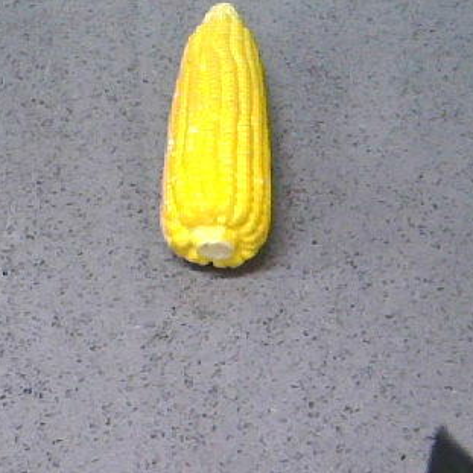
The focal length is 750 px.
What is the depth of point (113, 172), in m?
0.399
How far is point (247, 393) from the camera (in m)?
0.322
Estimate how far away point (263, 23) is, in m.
0.474
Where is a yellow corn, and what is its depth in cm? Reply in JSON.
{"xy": [216, 193], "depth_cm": 33.0}
